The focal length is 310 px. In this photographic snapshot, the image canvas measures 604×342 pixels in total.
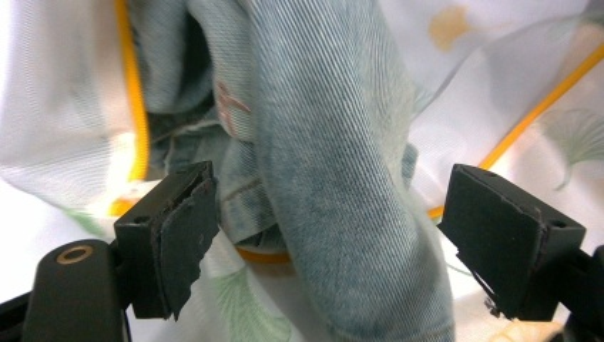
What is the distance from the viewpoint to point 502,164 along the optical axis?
203 millimetres

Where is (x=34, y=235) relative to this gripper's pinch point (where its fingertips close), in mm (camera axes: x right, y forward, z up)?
(-164, 64, -30)

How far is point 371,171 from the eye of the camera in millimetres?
80

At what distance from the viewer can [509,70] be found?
242 mm

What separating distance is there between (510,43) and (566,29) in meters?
0.06

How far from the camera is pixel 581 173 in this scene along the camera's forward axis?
0.689 ft

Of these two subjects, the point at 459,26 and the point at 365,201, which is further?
the point at 459,26

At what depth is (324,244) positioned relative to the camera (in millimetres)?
86

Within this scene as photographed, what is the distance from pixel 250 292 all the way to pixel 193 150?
0.302ft

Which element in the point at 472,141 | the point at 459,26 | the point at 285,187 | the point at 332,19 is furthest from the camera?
the point at 459,26

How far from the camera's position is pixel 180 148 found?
0.19 metres

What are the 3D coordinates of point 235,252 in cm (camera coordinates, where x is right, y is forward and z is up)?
(-3.6, 16.9, -4.5)

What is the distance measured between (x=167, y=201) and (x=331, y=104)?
5.2 centimetres

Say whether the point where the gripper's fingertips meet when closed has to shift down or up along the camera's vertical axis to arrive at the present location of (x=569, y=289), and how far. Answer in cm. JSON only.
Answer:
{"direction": "down", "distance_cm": 1.9}

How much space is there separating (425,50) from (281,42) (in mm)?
204

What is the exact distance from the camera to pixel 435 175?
19.6 centimetres

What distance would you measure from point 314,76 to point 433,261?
0.206 ft

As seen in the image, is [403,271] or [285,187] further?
[285,187]

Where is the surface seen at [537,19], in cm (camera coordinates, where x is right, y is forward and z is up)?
(20.9, 27.3, 13.5)

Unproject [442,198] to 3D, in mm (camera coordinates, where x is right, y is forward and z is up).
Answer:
(85, 188, -17)

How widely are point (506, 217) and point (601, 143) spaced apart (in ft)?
0.72

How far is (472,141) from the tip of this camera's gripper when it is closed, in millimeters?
145

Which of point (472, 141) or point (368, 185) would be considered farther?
point (472, 141)

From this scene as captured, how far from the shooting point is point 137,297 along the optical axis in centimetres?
6.7

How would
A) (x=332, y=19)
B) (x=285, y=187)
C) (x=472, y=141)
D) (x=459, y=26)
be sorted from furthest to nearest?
(x=459, y=26), (x=472, y=141), (x=285, y=187), (x=332, y=19)

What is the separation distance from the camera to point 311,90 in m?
0.09

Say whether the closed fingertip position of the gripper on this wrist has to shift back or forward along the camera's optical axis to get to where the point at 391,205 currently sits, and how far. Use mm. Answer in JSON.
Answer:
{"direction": "back", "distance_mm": 33}
